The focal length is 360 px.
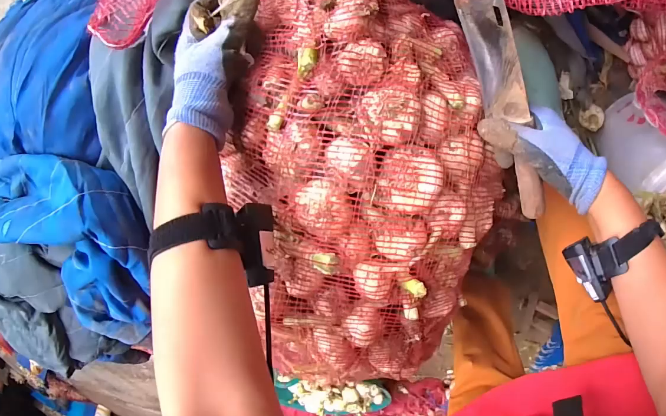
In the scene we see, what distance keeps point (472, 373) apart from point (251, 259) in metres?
0.45

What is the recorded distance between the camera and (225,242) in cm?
25.9

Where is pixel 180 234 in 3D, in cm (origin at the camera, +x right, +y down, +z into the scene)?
(-10.9, 1.6, 23.9)

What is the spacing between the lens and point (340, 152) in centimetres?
29.5

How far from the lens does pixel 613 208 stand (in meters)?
0.25

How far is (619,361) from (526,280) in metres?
0.69

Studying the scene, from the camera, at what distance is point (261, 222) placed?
0.31 metres

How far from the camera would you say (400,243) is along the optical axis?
1.035ft

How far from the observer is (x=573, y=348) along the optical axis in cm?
35.7

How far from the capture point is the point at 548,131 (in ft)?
0.92

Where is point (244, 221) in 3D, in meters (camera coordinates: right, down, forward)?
(-0.076, 0.010, 0.304)

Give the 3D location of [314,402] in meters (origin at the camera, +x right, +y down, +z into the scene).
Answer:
(-0.110, 0.734, 1.258)

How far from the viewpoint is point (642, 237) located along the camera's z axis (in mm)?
229

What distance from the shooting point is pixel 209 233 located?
9.89 inches
